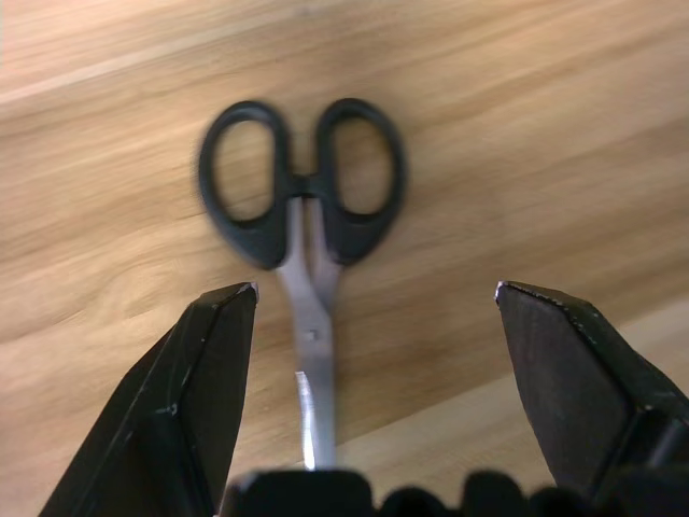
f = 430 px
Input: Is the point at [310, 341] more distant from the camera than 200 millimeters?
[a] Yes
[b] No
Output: [b] No
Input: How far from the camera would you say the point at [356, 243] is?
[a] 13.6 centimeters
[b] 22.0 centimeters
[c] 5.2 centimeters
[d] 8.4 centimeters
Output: [a] 13.6 centimeters
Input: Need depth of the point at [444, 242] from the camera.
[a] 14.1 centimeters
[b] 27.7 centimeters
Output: [a] 14.1 centimeters
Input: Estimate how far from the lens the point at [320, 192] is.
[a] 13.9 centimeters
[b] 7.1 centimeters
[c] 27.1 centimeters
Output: [a] 13.9 centimeters
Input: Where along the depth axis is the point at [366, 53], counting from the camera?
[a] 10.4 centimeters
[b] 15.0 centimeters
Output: [b] 15.0 centimeters
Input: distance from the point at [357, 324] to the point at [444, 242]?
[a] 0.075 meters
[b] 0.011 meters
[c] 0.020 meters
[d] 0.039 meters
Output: [d] 0.039 meters
